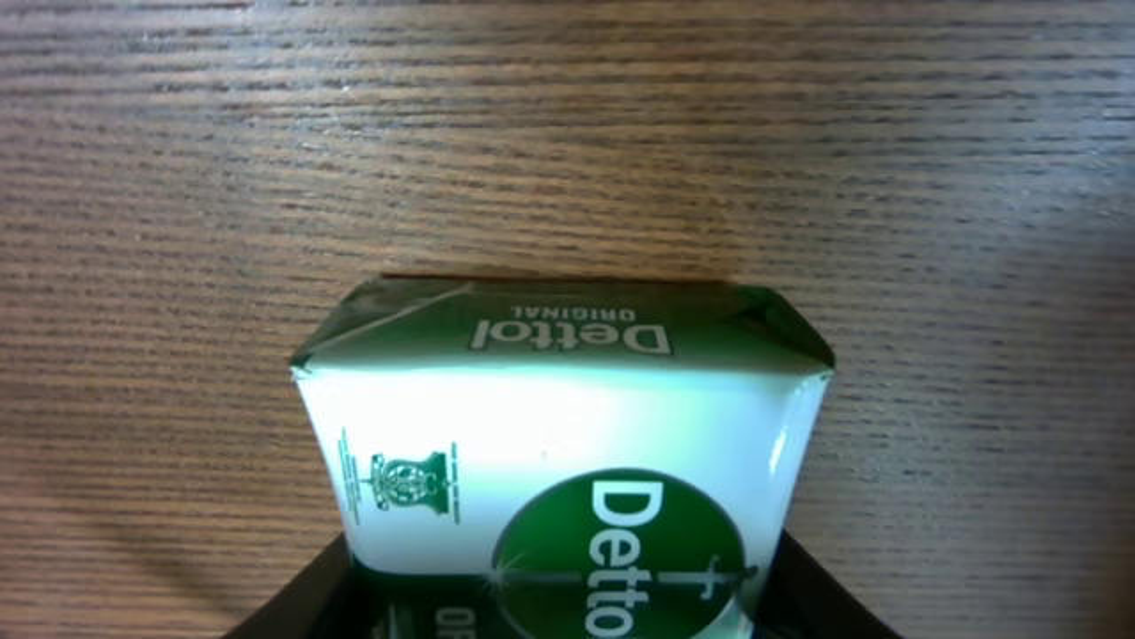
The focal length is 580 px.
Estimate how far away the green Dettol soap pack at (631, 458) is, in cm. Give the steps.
Real size ≈ 5.2 cm
Edges: (325, 458), (800, 458)
Apparent size = 800 - 325 = 475 px
Depth = focal length × real size / apparent size = 580 × 5.2 / 475 = 6.3 cm
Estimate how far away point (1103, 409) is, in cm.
9.3
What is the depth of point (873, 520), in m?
0.103
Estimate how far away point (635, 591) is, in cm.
6.8
